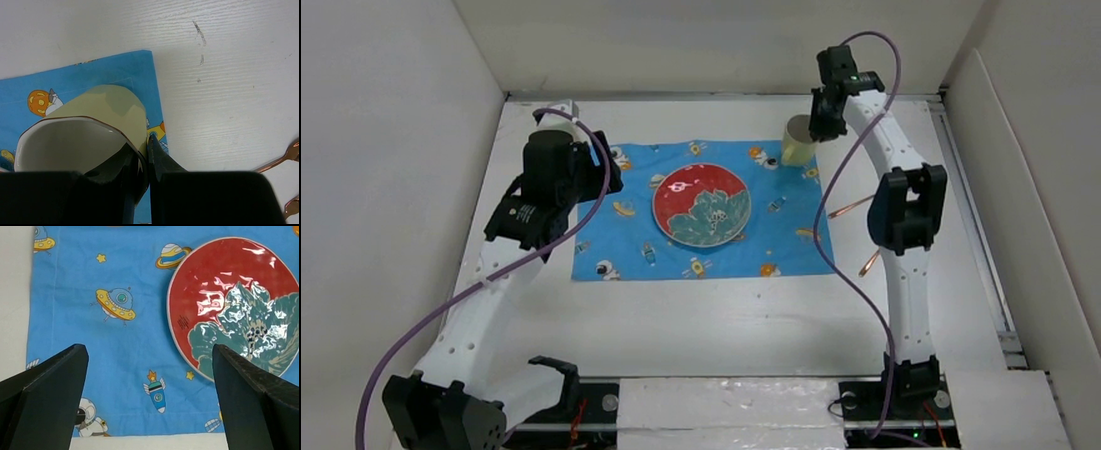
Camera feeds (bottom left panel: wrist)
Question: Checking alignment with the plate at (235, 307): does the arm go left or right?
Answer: Going by the photo, right.

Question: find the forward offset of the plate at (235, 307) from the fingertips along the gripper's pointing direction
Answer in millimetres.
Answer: Estimated 194 millimetres.

